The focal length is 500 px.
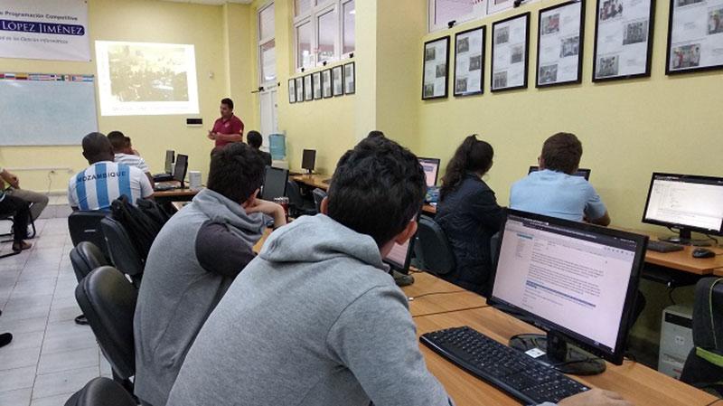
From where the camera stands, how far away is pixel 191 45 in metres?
8.42

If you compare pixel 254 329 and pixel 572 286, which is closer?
pixel 254 329

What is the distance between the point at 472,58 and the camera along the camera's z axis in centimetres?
425

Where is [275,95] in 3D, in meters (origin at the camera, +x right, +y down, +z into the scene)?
(-1.40, -1.74, 8.07)

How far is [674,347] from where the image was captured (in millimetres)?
2467

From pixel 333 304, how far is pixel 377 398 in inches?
6.3

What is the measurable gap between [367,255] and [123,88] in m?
8.36

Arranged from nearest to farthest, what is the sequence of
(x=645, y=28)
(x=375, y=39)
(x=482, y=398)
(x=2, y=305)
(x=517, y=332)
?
(x=482, y=398)
(x=517, y=332)
(x=645, y=28)
(x=2, y=305)
(x=375, y=39)

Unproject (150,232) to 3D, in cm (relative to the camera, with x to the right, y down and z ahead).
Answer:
(-115, 16, 271)

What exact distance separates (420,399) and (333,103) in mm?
5552

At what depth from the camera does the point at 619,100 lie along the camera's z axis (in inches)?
123

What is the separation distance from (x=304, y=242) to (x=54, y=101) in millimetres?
8270

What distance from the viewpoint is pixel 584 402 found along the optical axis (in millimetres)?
991

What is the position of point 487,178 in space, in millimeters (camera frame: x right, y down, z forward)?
(1064, -206, 4211)

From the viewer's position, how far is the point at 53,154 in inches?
300

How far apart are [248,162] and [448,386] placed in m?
1.06

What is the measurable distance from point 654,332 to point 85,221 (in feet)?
11.9

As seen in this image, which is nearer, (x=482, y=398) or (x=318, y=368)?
(x=318, y=368)

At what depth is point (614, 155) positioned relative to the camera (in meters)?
3.19

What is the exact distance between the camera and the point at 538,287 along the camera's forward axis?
134 cm

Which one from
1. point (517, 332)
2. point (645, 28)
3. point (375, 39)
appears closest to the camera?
point (517, 332)

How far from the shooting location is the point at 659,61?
2889mm

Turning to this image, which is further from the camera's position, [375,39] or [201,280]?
[375,39]
